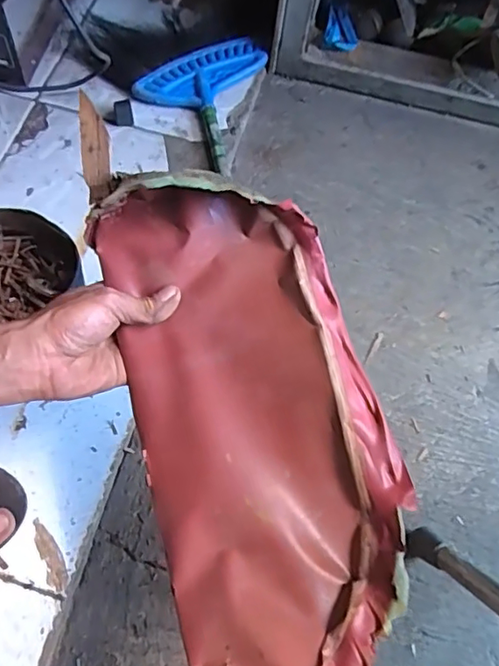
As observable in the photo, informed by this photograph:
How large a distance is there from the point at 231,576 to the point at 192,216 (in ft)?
0.879

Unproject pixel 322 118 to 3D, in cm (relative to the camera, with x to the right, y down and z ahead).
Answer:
(10.3, -31.5, 84.6)

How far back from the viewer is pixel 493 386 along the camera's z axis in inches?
26.79

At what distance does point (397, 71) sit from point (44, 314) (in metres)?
0.717

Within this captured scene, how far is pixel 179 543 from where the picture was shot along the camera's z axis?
0.399 metres

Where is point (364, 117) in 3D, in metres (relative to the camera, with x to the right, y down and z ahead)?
(0.165, -0.316, 0.853)

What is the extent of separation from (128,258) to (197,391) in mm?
119

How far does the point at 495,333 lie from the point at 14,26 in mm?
806

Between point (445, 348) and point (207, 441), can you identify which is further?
point (445, 348)

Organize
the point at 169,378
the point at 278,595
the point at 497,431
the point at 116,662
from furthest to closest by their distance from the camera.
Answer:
1. the point at 497,431
2. the point at 116,662
3. the point at 169,378
4. the point at 278,595

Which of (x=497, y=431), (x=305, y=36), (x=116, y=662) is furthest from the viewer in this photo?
(x=305, y=36)

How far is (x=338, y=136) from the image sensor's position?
32.84 inches

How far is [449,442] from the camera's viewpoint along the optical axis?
64.5cm

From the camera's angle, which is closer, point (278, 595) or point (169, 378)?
point (278, 595)

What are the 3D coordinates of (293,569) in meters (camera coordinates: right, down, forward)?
(0.029, 0.168, 0.390)

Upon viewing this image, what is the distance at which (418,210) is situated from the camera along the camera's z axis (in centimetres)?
79.1

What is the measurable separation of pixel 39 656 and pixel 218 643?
24.3 centimetres

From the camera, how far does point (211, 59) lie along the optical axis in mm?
824

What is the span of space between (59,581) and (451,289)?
573 mm

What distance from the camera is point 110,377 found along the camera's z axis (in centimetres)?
42.4

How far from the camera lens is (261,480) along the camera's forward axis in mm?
405

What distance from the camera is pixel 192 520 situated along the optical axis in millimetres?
402

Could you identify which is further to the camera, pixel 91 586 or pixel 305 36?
pixel 305 36
